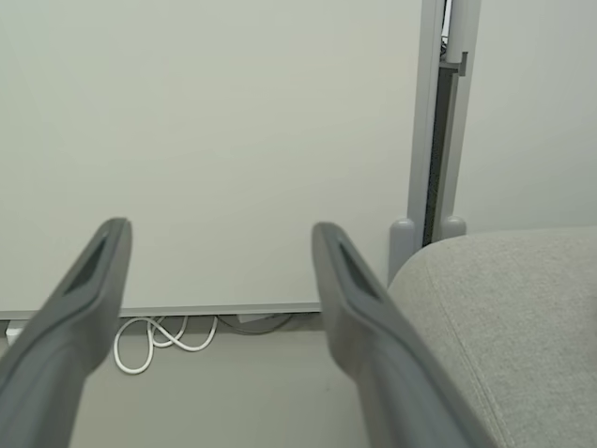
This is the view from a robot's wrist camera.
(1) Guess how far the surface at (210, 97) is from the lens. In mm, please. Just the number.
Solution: 689
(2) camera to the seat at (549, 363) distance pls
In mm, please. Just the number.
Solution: 338
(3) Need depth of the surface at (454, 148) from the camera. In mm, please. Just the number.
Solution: 757
